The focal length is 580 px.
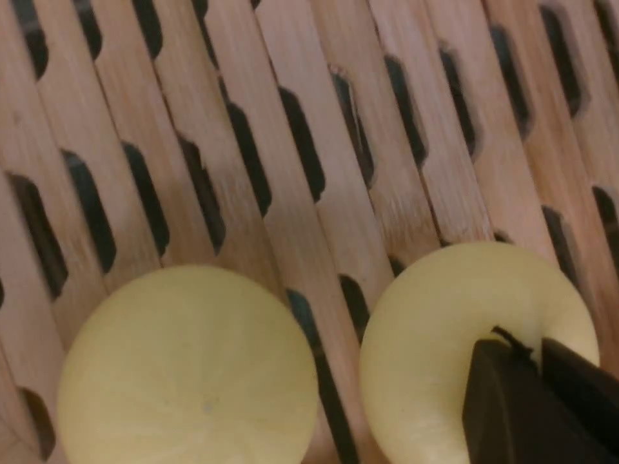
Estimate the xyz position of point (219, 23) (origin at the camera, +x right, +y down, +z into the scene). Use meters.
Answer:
(-0.022, -0.051, 0.143)

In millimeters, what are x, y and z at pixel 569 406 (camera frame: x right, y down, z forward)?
(42, 28, 96)

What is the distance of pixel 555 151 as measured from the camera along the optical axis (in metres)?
0.155

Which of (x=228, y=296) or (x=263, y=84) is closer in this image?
(x=228, y=296)

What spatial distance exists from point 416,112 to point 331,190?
0.098 feet

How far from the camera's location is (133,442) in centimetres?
9.8

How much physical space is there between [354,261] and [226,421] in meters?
0.059

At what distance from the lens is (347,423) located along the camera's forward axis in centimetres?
14.8

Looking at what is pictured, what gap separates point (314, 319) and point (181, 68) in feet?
0.232

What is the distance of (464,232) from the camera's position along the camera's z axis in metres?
0.153

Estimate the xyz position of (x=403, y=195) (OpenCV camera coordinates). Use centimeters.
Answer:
(2.4, -0.9, 15.0)

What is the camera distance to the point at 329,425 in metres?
0.148

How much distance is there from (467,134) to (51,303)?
113 mm

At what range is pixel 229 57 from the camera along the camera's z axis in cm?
14.4

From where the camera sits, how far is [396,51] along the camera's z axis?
0.150 metres

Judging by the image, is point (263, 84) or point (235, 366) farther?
point (263, 84)

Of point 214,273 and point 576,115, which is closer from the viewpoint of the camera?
point 214,273

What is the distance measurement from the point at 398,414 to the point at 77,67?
0.108 m

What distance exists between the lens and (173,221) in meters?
0.143

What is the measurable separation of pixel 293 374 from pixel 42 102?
8.9 centimetres

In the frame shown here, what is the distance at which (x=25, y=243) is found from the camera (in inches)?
5.52
